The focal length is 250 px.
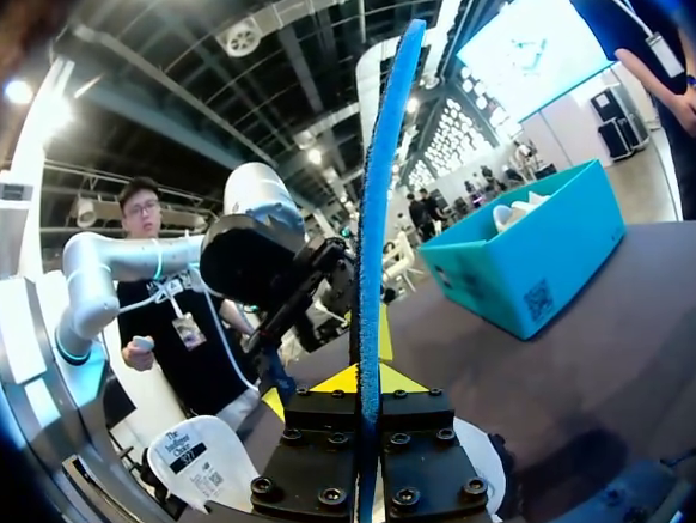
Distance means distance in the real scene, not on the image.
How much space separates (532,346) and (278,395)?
11.19 inches

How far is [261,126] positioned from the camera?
16.748ft

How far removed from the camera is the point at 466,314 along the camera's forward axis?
0.430 m

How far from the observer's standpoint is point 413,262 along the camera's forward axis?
284.6 cm

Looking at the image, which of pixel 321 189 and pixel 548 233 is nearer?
pixel 548 233

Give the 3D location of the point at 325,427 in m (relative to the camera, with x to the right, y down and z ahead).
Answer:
(-0.008, 0.054, 0.069)

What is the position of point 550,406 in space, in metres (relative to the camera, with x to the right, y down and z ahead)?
(0.178, 0.129, 0.141)

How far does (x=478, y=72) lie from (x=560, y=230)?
1.607m

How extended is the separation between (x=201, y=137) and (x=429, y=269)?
5647 millimetres

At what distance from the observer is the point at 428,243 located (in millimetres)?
596

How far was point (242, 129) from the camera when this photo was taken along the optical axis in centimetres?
491.7

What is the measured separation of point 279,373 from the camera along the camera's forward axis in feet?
0.625

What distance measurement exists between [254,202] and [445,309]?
44.4 cm

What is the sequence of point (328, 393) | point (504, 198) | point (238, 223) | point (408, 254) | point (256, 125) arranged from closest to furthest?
point (328, 393), point (238, 223), point (504, 198), point (408, 254), point (256, 125)

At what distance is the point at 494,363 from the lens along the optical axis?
258 mm

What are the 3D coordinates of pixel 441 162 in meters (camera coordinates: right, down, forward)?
(2.805, -3.078, 6.911)

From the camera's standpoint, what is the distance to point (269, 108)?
473.3 cm

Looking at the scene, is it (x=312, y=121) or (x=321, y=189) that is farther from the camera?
(x=321, y=189)

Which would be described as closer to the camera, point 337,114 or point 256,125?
point 256,125

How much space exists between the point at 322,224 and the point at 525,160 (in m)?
6.079

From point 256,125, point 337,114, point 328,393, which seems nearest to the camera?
point 328,393

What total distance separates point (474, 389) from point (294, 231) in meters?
0.274

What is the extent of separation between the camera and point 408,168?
23.635 ft
